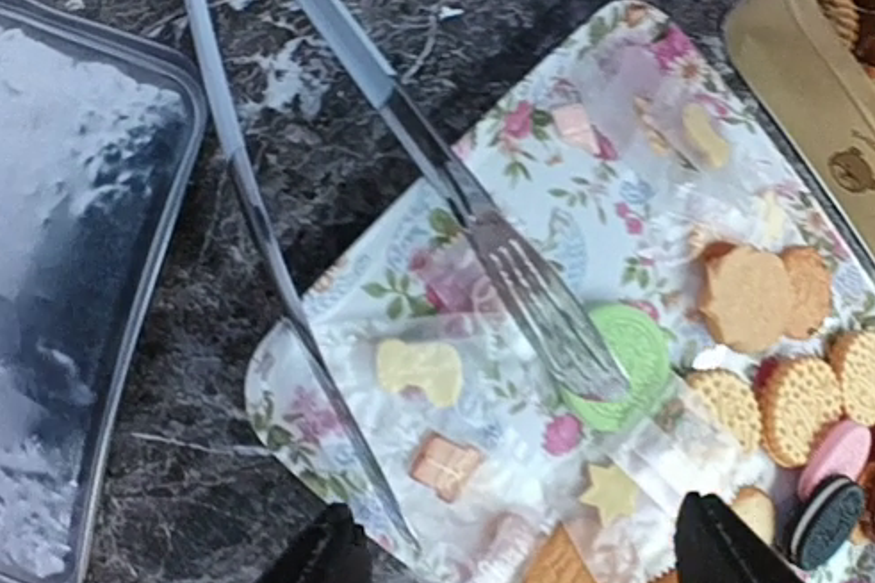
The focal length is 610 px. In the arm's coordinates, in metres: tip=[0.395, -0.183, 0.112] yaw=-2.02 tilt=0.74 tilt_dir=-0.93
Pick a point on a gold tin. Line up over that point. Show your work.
Gold tin: pixel (785, 47)
Going straight down, the gripper lands at: (407, 447)
Offset right in the picture ≈ 0.153 m
Offset up in the picture ≈ 0.150 m
Picture right, in the arm's axes = (cos(yaw), sin(yaw)) = (cos(-2.02), sin(-2.02)) = (-0.434, -0.901)
Picture up, in the arm's axes = (-sin(yaw), cos(yaw)) = (0.901, -0.434)
Move = offset right × picture right + offset up × picture up = 0.153 × (-0.434, -0.901) + 0.150 × (0.901, -0.434) = (0.069, -0.203) m
New position = tip + move = (0.395, -0.183) + (0.069, -0.203) = (0.464, -0.386) m
Length of the move = √(0.069² + (-0.203)²) = 0.214 m
Lined up before the move (within 0.02 m)? 0.214 ≥ 0.02, so no
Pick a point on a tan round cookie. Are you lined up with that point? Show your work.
Tan round cookie: pixel (859, 355)
Going straight down, the gripper lands at: (407, 447)
Offset right in the picture ≈ 0.206 m
Offset up in the picture ≈ 0.017 m
Picture right, in the arm's axes = (cos(yaw), sin(yaw)) = (cos(-2.02), sin(-2.02)) = (-0.434, -0.901)
Picture up, in the arm's axes = (-sin(yaw), cos(yaw)) = (0.901, -0.434)
Move = offset right × picture right + offset up × picture up = 0.206 × (-0.434, -0.901) + 0.017 × (0.901, -0.434) = (-0.074, -0.193) m
New position = tip + move = (0.395, -0.183) + (-0.074, -0.193) = (0.321, -0.376) m
Length of the move = √((-0.074)² + (-0.193)²) = 0.207 m
Lined up (within 0.02 m)? 0.207 ≥ 0.02, so no
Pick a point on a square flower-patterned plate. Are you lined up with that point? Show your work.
Square flower-patterned plate: pixel (580, 204)
Going straight down, the gripper lands at: (407, 447)
Offset right in the picture ≈ 0.062 m
Offset up in the picture ≈ 0.081 m
Picture right, in the arm's axes = (cos(yaw), sin(yaw)) = (cos(-2.02), sin(-2.02)) = (-0.434, -0.901)
Picture up, in the arm's axes = (-sin(yaw), cos(yaw)) = (0.901, -0.434)
Move = offset right × picture right + offset up × picture up = 0.062 × (-0.434, -0.901) + 0.081 × (0.901, -0.434) = (0.046, -0.091) m
New position = tip + move = (0.395, -0.183) + (0.046, -0.091) = (0.441, -0.274) m
Length of the move = √(0.046² + (-0.091)²) = 0.102 m
Lined up (within 0.02 m)? 0.102 ≥ 0.02, so no
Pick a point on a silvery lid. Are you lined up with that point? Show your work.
Silvery lid: pixel (81, 114)
Going straight down, the gripper lands at: (407, 447)
Offset right in the picture ≈ -0.110 m
Offset up in the picture ≈ 0.098 m
Picture right, in the arm's axes = (cos(yaw), sin(yaw)) = (cos(-2.02), sin(-2.02)) = (-0.434, -0.901)
Picture up, in the arm's axes = (-sin(yaw), cos(yaw)) = (0.901, -0.434)
Move = offset right × picture right + offset up × picture up = -0.110 × (-0.434, -0.901) + 0.098 × (0.901, -0.434) = (0.136, 0.057) m
New position = tip + move = (0.395, -0.183) + (0.136, 0.057) = (0.531, -0.126) m
Length of the move = √(0.136² + 0.057²) = 0.147 m
Lined up (within 0.02 m)? 0.147 ≥ 0.02, so no
